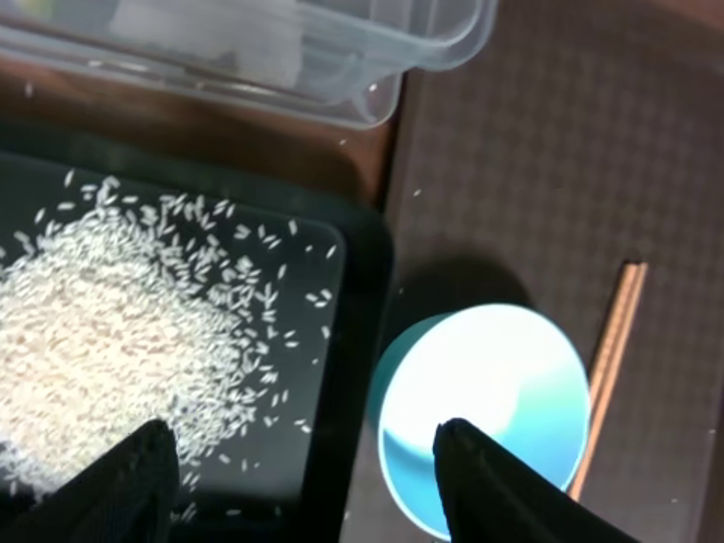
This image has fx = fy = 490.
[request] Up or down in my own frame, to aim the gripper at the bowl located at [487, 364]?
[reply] To aim directly at the bowl located at [487, 364], the end effector must shift, in its own frame, down.
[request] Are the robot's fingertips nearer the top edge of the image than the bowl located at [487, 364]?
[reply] No.
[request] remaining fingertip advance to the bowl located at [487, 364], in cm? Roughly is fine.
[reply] Roughly 16 centimeters ahead of the tips.
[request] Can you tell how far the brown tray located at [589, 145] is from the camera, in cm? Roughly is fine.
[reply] It's 31 centimeters away.
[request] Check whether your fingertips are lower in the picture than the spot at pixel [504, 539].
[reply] No.
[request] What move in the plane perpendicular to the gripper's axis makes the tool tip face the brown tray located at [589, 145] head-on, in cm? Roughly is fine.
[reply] The offset is 18 centimeters right and 1 centimeter up.
